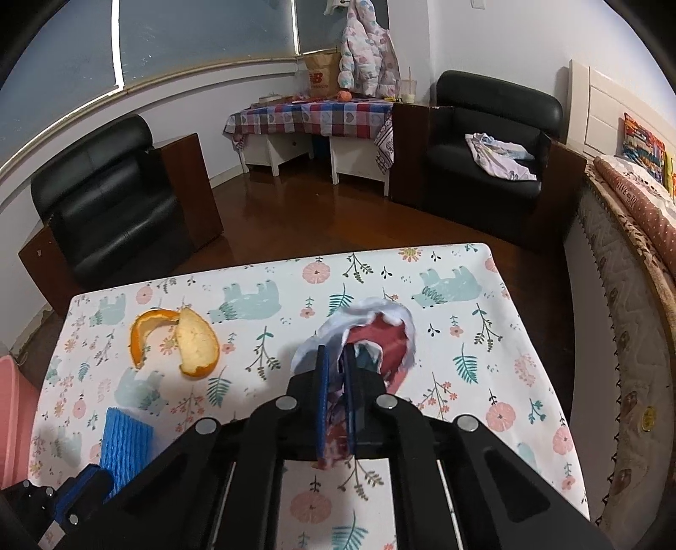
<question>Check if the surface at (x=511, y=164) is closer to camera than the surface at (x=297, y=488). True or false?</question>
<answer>False.</answer>
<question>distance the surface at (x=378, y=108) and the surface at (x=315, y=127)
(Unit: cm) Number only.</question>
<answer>41.0</answer>
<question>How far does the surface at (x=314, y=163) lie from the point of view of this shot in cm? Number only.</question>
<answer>188.9</answer>
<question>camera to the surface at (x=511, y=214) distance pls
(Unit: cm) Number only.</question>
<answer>91.3</answer>
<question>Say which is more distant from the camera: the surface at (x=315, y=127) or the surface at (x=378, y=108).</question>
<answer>surface at (x=315, y=127)</answer>
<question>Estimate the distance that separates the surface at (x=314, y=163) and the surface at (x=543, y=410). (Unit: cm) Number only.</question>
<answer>208.9</answer>
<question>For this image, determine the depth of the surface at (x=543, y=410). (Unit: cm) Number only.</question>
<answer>12.1</answer>
